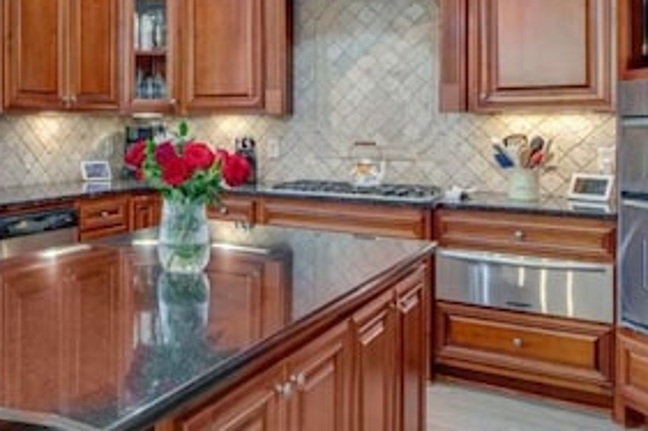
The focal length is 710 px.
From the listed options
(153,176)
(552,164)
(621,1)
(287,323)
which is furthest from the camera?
(552,164)

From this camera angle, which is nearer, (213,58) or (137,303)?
(137,303)

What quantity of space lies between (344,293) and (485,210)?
7.40 feet

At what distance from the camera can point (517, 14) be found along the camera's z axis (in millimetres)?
3952

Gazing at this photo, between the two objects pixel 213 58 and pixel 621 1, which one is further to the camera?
pixel 213 58

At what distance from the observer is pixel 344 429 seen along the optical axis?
1934mm

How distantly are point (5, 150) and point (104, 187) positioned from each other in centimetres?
67

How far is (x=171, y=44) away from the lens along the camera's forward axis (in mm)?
4733

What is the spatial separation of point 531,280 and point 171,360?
289 centimetres

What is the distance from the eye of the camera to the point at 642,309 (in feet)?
11.7

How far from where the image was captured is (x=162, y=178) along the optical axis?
6.07ft

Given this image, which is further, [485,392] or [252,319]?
[485,392]

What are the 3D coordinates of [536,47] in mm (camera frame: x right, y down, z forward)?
(1086, -900, 3936)

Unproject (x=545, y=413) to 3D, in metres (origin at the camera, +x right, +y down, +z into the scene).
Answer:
(1.02, 0.93, 3.81)

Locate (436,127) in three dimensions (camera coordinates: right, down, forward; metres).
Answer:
(0.67, -0.56, 4.58)

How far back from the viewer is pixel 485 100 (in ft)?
13.4

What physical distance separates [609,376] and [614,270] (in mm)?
505

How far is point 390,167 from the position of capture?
472 cm

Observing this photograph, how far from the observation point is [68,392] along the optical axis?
3.61 ft

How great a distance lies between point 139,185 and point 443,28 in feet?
7.02

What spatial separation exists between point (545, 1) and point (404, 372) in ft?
7.70

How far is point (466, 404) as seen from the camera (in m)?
3.86

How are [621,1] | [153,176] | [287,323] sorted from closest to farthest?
[287,323], [153,176], [621,1]
